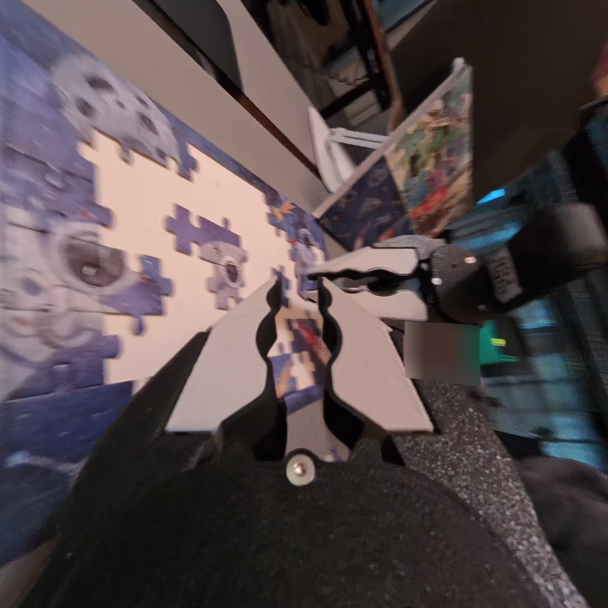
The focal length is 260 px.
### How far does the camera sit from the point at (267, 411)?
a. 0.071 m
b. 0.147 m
a

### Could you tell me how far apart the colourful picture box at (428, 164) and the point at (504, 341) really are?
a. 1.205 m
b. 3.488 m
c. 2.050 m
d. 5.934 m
d

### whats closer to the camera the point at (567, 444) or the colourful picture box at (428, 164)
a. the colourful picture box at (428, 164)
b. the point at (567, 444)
a

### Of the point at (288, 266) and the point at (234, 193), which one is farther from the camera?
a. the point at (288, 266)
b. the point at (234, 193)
a

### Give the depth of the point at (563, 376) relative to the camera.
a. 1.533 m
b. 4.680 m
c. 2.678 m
b

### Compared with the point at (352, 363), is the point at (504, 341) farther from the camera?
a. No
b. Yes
b

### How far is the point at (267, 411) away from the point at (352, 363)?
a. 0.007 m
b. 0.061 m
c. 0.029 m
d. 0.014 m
c

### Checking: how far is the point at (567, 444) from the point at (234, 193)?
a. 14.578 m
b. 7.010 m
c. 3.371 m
b

